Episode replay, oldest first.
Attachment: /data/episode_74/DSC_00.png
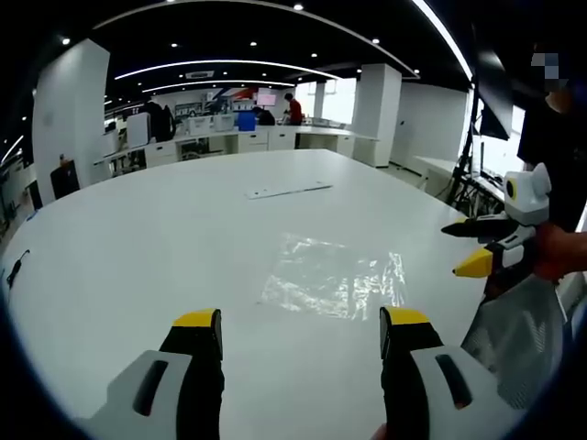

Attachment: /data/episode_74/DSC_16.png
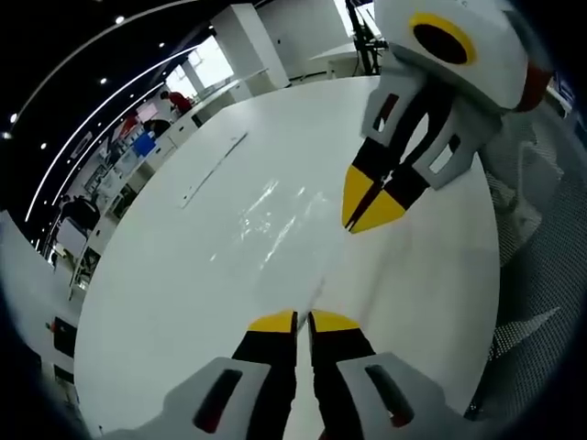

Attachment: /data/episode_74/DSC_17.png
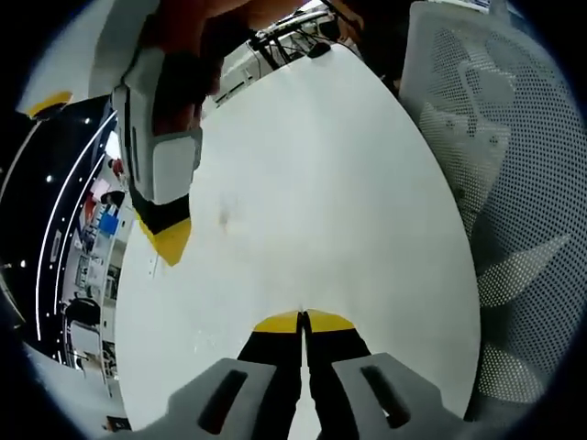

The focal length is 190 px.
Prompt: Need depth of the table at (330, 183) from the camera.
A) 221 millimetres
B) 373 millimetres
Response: A)

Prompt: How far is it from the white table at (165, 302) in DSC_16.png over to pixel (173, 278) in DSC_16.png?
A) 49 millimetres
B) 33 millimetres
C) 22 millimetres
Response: A)

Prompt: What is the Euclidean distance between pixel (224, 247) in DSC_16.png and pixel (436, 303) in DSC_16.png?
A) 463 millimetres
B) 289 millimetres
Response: B)

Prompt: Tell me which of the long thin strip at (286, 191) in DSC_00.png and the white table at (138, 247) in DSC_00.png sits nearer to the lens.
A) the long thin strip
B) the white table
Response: B)

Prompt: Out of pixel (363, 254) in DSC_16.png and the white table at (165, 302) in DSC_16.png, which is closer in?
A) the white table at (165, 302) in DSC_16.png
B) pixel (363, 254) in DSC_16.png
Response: B)

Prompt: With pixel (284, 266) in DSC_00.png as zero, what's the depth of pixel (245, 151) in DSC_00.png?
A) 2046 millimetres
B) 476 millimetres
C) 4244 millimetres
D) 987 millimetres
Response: A)

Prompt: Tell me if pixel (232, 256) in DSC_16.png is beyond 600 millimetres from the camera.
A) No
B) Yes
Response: A)

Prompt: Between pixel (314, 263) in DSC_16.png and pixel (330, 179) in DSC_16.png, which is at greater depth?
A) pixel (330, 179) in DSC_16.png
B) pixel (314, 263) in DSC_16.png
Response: A)

